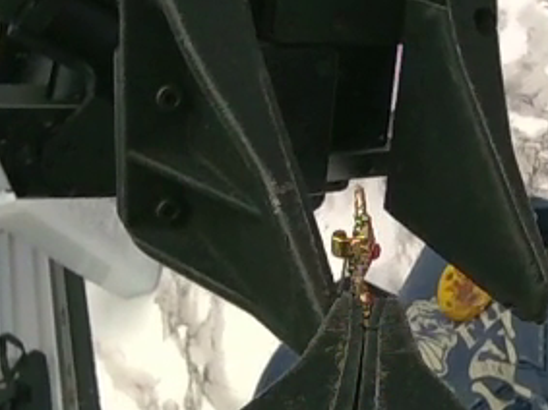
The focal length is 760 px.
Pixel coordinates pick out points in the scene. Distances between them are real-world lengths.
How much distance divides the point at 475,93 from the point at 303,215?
0.063 meters

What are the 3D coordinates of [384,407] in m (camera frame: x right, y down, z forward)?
(0.013, 0.024, 0.090)

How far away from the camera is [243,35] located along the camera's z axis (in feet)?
0.564

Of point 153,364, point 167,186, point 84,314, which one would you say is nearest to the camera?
point 167,186

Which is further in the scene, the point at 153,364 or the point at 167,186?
the point at 153,364

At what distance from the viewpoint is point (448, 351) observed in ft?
1.397

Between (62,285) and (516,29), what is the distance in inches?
19.13

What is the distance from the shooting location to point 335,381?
10.0 cm

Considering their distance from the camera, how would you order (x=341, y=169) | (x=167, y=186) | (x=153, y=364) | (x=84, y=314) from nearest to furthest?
(x=167, y=186) → (x=341, y=169) → (x=153, y=364) → (x=84, y=314)

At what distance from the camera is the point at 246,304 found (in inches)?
7.03

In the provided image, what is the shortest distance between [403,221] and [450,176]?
1.17 inches

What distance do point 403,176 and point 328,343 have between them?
0.113 meters

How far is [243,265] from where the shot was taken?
0.593 feet

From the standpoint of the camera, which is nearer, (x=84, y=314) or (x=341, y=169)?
(x=341, y=169)

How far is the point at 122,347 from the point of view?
67.8 cm

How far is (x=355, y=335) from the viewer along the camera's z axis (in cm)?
12.0

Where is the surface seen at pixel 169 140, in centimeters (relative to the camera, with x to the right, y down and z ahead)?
(-2.5, -1.6, 19.7)

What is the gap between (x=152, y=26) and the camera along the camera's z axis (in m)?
0.185

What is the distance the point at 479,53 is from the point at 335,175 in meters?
0.061

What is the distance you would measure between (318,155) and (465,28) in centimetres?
5.6

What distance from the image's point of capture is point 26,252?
833 millimetres

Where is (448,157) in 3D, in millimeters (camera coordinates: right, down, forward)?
(47, -13, 200)
